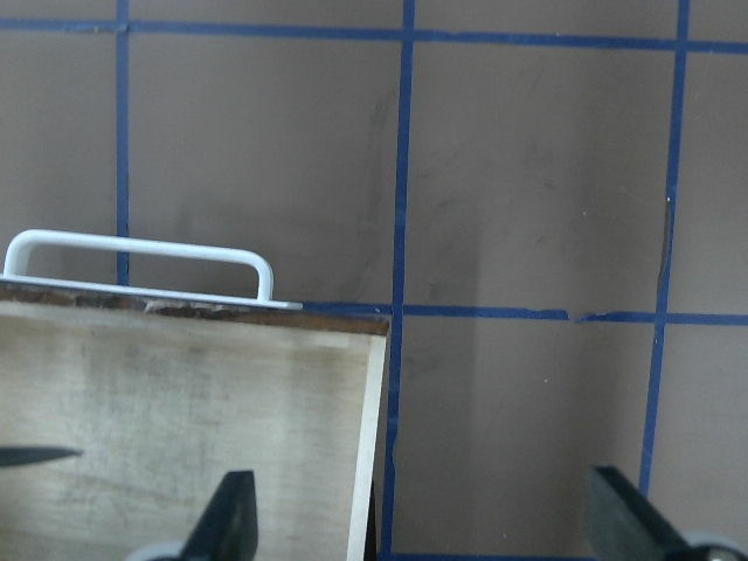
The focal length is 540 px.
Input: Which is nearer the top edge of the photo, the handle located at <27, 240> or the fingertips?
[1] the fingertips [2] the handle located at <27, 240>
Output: 2
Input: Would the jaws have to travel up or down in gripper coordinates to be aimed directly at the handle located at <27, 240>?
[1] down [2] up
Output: 2
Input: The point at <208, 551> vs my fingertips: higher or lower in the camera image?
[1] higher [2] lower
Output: 2
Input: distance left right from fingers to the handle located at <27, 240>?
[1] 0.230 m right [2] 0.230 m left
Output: 2
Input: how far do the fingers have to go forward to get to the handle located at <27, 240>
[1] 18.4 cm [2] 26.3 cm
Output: 1
